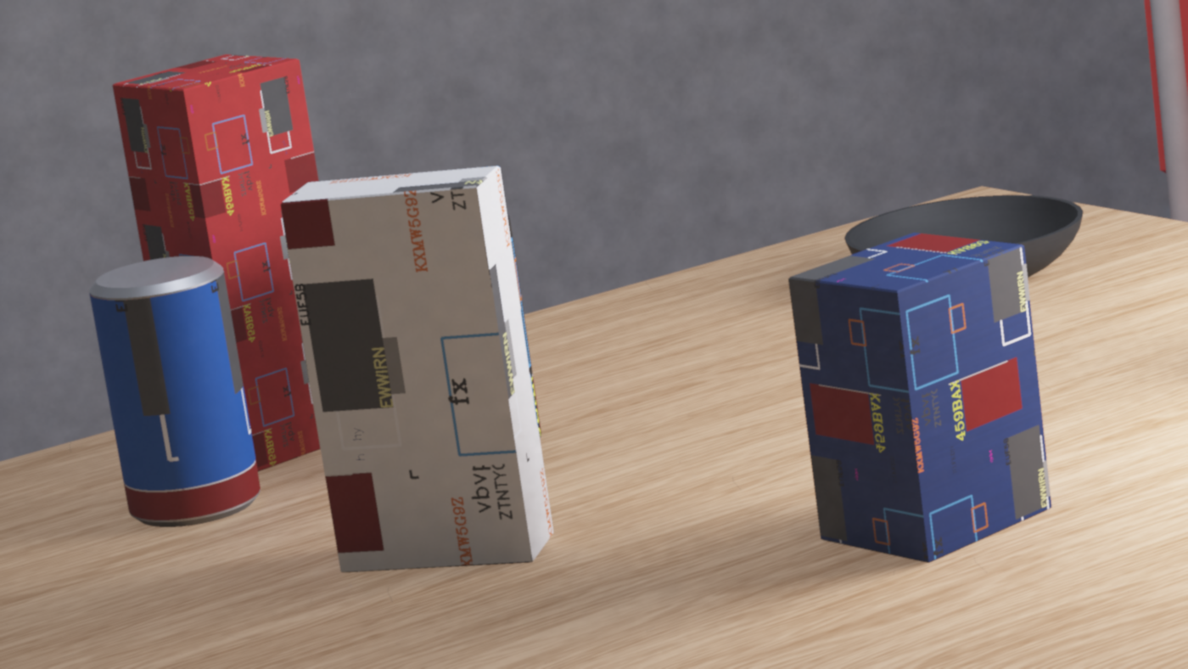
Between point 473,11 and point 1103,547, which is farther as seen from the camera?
point 473,11

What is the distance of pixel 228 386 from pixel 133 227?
3105mm

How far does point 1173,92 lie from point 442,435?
1773mm

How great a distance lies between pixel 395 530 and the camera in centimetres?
148.0

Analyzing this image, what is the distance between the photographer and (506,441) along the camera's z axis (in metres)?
1.455

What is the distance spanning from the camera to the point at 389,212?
1.438 meters

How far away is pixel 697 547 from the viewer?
4.787 ft

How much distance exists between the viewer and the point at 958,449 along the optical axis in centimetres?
139.9

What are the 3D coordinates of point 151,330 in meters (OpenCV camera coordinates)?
(-0.213, -0.002, 1.568)

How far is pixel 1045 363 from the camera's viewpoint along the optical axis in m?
1.667

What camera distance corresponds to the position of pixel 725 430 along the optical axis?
5.350 feet

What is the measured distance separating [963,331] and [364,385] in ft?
0.890

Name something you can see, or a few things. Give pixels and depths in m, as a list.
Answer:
- can (175,390): 1.576 m

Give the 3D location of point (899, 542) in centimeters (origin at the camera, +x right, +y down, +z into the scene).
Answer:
(13.2, 9.0, 140.5)

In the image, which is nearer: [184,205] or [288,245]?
[288,245]

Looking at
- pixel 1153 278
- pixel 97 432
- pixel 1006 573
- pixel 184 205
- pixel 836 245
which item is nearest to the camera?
pixel 1006 573

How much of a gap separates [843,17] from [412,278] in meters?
3.563

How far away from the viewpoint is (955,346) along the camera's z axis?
4.564 ft
